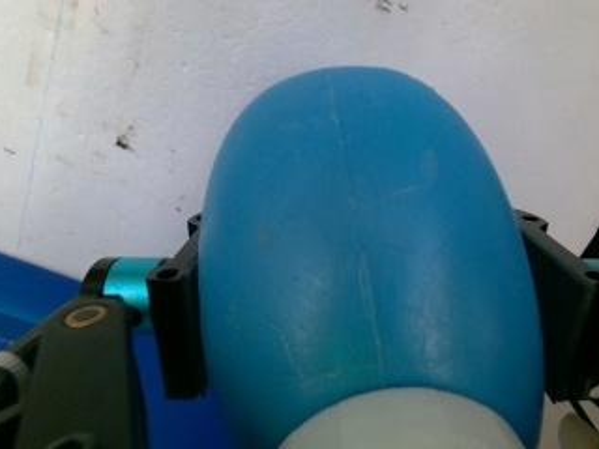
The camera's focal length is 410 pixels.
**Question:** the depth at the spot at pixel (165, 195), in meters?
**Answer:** 0.224 meters

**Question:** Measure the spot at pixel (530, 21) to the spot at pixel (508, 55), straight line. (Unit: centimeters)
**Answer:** 1.8 centimeters

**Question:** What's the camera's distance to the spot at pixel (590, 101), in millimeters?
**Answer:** 199 millimeters

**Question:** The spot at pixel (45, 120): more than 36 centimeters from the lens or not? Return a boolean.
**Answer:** false

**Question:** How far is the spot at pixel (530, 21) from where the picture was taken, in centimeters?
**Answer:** 18.8 centimeters

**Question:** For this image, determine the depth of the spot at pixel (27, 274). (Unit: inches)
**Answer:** 9.0 inches

